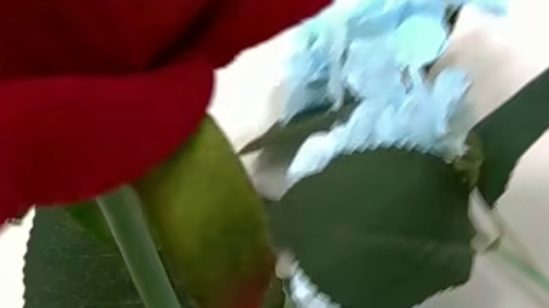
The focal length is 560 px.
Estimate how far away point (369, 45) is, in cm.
34.1
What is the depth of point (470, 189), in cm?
28.0
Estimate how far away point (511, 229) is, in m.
0.370
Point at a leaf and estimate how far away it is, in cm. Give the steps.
Position in the image: (384, 232)
Opposite edges: (302, 267), (467, 187)
Size in pixels = √((467 − 302)² + (267 − 187)²) = 183 px
Real size ≈ 9.1 cm
Distance = focal length × real size / size in pixels = 560 × 9.1 / 183 = 27.8 cm
